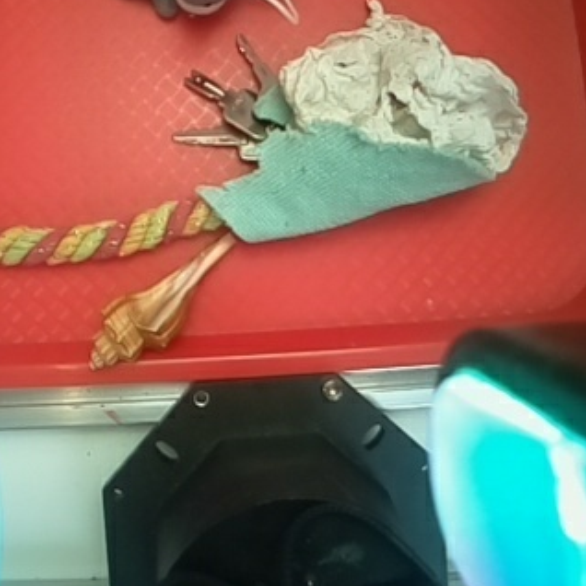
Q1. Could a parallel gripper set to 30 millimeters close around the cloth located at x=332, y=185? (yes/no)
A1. no

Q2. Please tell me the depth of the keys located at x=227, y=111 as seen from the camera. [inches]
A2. about 11.8 inches

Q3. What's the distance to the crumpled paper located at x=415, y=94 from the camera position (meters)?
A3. about 0.288 meters

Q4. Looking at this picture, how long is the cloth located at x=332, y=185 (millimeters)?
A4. about 112 millimeters

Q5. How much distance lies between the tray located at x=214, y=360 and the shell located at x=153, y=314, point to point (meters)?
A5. about 0.035 meters

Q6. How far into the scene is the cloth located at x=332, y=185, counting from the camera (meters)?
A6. about 0.285 meters

